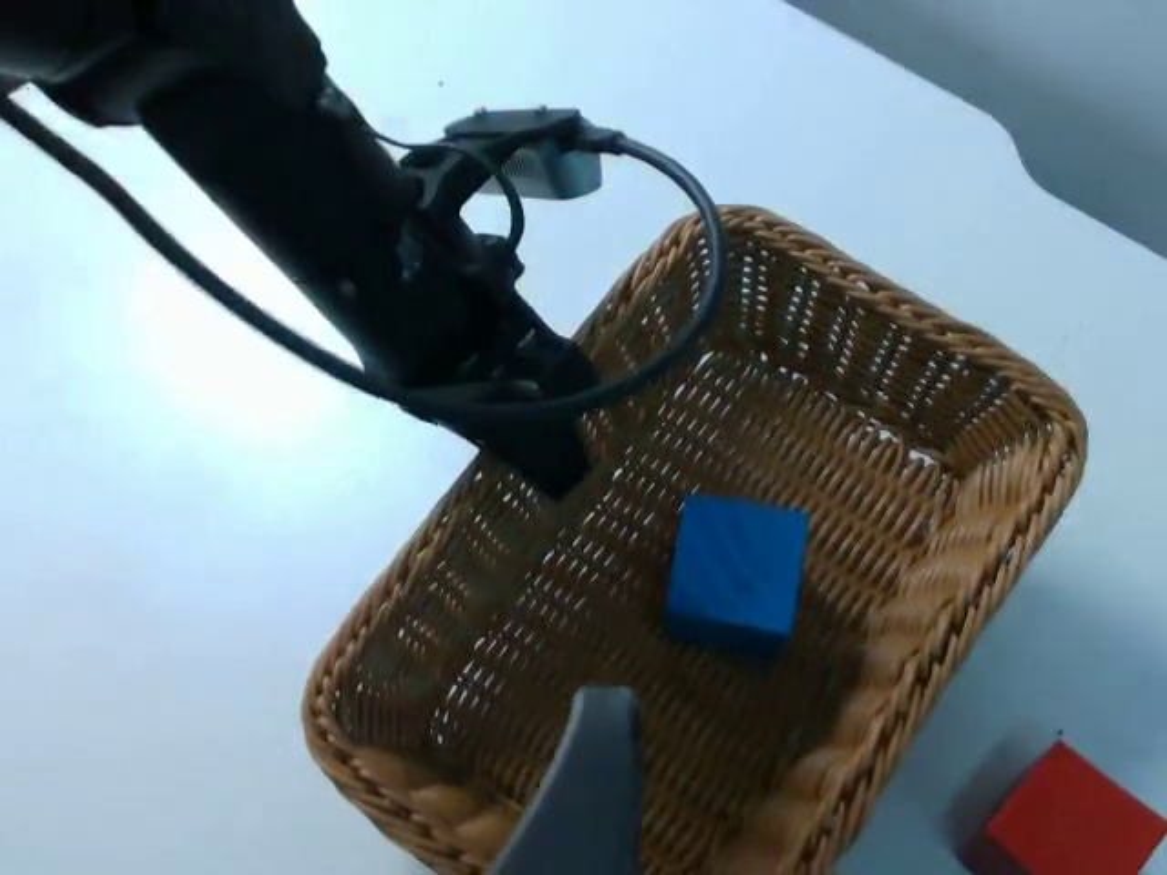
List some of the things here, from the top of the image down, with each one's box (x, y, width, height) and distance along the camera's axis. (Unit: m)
- brown wicker basket: [305, 208, 782, 667], 0.524 m
- blue cube: [666, 496, 144, 162], 0.453 m
- red cube: [961, 742, 206, 133], 0.411 m

